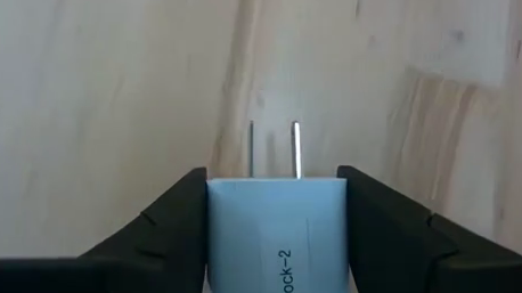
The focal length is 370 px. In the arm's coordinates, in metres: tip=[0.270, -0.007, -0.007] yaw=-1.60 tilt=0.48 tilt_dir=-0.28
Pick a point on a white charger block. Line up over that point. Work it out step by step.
White charger block: at (274, 238)
Where the gripper would land: (278, 180)
Gap right in the picture ≈ -0.006 m
Gap up in the picture ≈ -0.013 m
Picture right, in the arm's axes = (cos(yaw), sin(yaw)) = (cos(-1.60), sin(-1.60)) = (-0.029, -1.000)
Picture up, in the arm's axes = (-sin(yaw), cos(yaw)) = (1.000, -0.029)
Move = gap right * picture right + gap up * picture up = -0.006 * (-0.029, -1.000) + (-0.013) * (1.000, -0.029) = (-0.013, 0.006) m
Goal = tip + move = (0.270, -0.007) + (-0.013, 0.006) = (0.257, -0.001) m
Distance to move = sqrt((-0.013)^2 + 0.006^2) = 0.014 m
Lined up before moving (within 0.02 m)? 0.014 < 0.02, so yes
